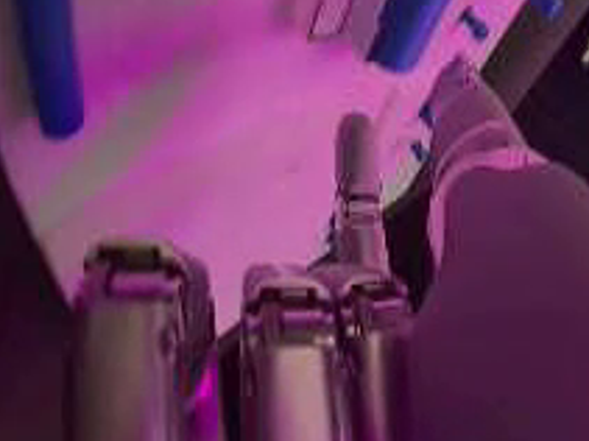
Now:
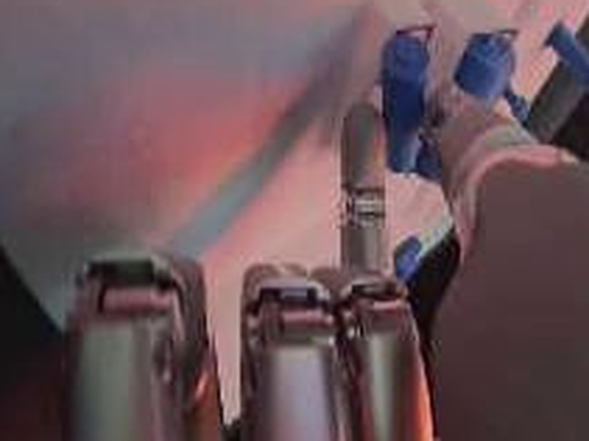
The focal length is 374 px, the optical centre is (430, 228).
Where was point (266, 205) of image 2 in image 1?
[227, 61]
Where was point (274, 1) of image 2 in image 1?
out of view
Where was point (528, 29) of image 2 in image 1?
out of view
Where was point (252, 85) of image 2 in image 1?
out of view
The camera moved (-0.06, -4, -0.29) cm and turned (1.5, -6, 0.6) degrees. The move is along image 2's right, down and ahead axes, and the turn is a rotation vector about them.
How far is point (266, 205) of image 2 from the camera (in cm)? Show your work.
In image 1: (227, 61)
Lens distortion: too large to triangulate
Depth: about 13.7 cm
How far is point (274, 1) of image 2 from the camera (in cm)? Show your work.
In image 1: out of view, so can't triangulate
Depth: about 8.2 cm
